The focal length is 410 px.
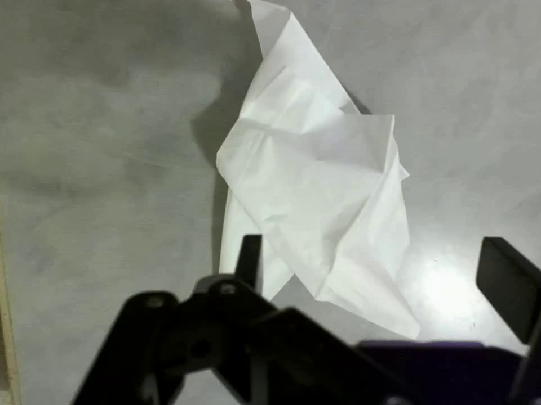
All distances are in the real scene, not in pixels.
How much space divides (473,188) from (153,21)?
299 mm

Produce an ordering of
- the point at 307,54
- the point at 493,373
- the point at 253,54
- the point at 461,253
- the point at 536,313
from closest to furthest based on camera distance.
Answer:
the point at 493,373 < the point at 536,313 < the point at 307,54 < the point at 253,54 < the point at 461,253

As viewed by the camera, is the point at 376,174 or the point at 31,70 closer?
the point at 376,174

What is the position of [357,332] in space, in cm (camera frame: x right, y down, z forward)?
(8.1, 12.1, 37.7)

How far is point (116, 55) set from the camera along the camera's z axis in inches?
13.43

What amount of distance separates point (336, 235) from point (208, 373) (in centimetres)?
19.0

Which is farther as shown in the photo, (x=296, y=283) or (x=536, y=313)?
(x=296, y=283)

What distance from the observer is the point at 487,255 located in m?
0.150

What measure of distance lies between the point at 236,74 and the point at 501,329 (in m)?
0.330

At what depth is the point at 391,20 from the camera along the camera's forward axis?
1.075ft

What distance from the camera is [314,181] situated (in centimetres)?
31.3

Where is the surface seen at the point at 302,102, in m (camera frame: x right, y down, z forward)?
(0.025, -0.076, 0.314)

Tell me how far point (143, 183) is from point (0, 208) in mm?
124

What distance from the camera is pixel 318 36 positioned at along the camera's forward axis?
1.092 feet

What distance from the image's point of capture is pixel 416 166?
1.136 feet

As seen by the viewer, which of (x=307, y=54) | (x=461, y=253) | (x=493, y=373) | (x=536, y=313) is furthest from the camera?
(x=461, y=253)

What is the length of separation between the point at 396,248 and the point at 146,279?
0.722 ft

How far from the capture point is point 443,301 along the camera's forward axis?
36.7 centimetres

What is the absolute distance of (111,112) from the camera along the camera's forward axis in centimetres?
34.9

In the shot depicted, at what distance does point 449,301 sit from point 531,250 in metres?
0.085

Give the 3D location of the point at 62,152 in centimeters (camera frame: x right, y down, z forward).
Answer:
(-17.2, -4.1, 35.7)

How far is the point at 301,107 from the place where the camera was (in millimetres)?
315
